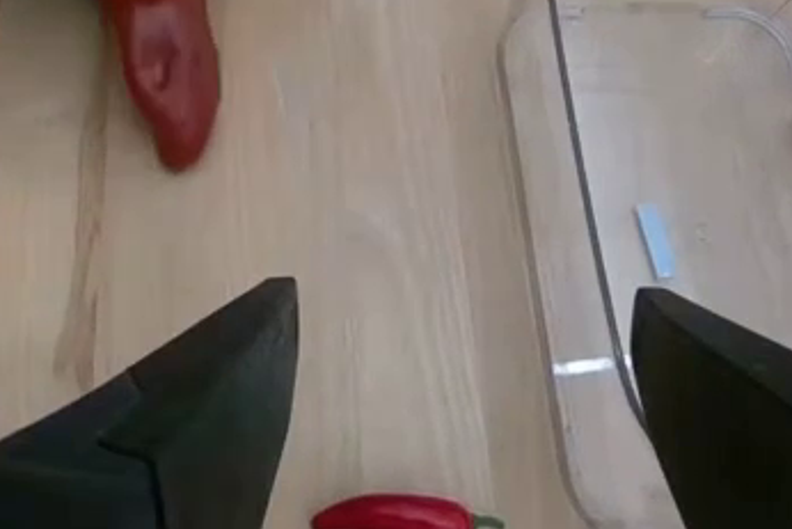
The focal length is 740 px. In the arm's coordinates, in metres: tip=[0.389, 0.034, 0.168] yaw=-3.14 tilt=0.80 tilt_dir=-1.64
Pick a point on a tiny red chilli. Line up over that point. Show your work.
Tiny red chilli: pixel (397, 518)
Spot straight below the gripper: (398, 441)
Offset right in the image ≈ -0.001 m
Offset up in the image ≈ -0.026 m
Image right, in the arm's axes = (cos(yaw), sin(yaw)) = (cos(-3.14), sin(-3.14)) = (-1.000, -0.002)
Image up, in the arm's axes = (-sin(yaw), cos(yaw)) = (0.002, -1.000)
Move = offset right · image right + offset up · image up = -0.001 · (-1.000, -0.002) + (-0.026) · (0.002, -1.000) = (0.001, 0.026) m
Goal = tip + move = (0.389, 0.034) + (0.001, 0.026) = (0.390, 0.060) m
Length of the move = √(0.001² + 0.026²) = 0.026 m
Lined up before moving (within 0.02 m)? 0.026 ≥ 0.02, so no
